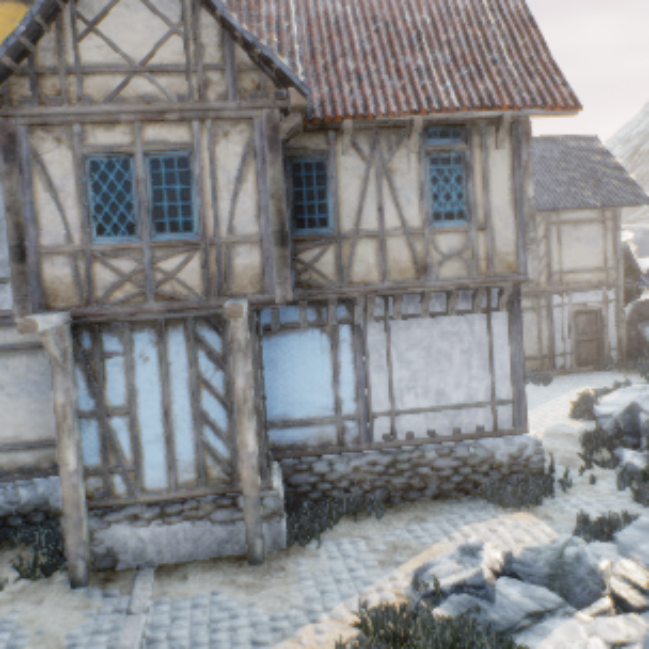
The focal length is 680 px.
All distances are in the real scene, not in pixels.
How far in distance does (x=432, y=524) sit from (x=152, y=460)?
4767mm

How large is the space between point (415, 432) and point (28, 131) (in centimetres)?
826

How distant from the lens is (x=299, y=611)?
9.33 metres

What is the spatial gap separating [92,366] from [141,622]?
379cm

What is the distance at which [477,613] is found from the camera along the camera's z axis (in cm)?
821

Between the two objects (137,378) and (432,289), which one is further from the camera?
(432,289)

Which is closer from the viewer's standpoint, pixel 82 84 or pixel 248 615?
pixel 248 615

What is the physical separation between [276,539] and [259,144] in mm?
6303

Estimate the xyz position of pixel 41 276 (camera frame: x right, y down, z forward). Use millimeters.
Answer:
(-4179, -750, 10527)

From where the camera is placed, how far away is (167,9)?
1030cm

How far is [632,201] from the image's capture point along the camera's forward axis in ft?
76.3

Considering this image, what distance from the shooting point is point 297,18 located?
42.7ft

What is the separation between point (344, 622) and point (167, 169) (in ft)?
22.6

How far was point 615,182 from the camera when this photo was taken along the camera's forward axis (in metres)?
24.1

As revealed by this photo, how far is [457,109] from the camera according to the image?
1150 centimetres

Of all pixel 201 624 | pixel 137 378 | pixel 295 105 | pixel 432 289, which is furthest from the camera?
pixel 432 289

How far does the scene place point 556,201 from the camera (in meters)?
23.0

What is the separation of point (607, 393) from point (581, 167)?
9563mm

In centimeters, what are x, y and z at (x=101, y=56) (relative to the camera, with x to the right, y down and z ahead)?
(-330, -403, 1030)

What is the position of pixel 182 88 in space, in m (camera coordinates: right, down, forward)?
(-2.13, -3.62, 10.43)

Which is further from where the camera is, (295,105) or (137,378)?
(137,378)

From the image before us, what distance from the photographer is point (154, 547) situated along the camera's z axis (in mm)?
11201

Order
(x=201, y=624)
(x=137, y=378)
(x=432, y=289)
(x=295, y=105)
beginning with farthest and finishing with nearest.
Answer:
(x=432, y=289)
(x=137, y=378)
(x=295, y=105)
(x=201, y=624)
